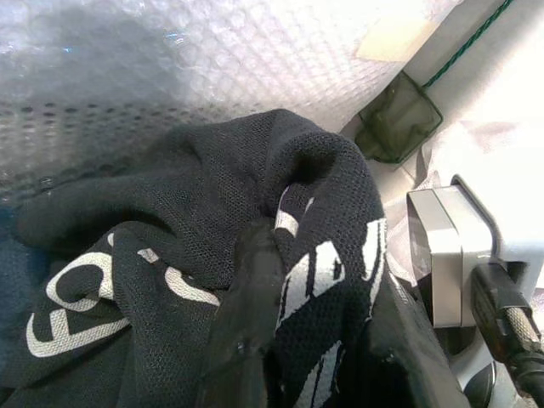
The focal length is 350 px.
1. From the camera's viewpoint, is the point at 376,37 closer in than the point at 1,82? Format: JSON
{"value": false}
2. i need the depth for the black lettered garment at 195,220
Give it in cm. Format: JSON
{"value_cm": 10.4}
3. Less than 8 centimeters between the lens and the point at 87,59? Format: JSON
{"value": false}
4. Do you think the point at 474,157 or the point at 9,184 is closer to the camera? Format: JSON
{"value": "point at 9,184"}
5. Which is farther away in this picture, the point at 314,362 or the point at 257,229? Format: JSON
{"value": "point at 257,229"}
